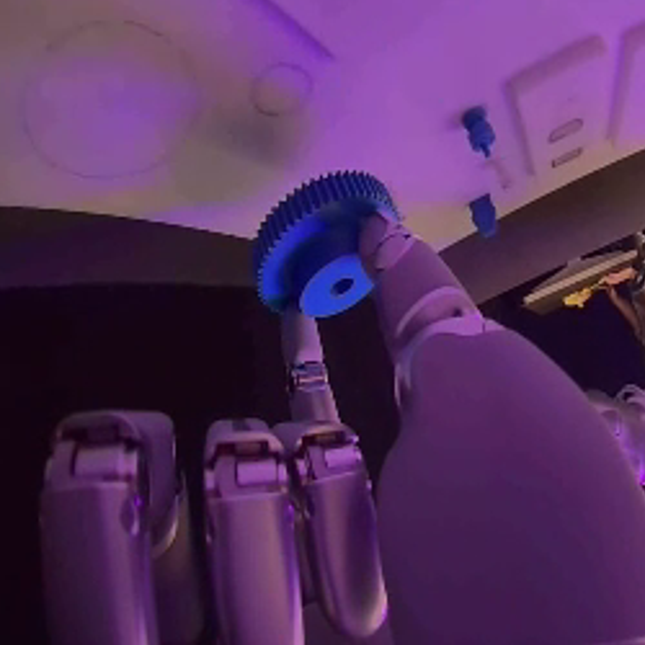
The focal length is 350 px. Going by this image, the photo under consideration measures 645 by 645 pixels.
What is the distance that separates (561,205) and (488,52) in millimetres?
246

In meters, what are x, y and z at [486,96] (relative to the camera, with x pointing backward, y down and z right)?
(-0.150, -0.094, 0.076)

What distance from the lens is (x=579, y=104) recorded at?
0.146 meters

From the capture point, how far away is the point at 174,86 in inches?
4.30

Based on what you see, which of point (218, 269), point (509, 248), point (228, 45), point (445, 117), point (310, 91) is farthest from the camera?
point (509, 248)

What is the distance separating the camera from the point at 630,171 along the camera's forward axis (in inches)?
9.60

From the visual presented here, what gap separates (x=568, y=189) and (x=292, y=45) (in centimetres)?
28.4

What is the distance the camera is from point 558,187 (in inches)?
9.92

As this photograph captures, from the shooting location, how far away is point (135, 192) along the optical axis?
0.480 feet

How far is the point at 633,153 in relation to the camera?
0.701 feet

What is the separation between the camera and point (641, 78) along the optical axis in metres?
0.122

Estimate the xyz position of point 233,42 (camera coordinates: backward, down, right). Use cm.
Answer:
(-10.3, -7.3, -3.2)

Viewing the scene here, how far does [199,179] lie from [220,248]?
0.266 ft

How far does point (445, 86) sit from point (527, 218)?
230mm

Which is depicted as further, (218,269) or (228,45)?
(218,269)

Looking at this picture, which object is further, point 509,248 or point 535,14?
point 509,248

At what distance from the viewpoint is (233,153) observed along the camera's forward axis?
14.9 cm
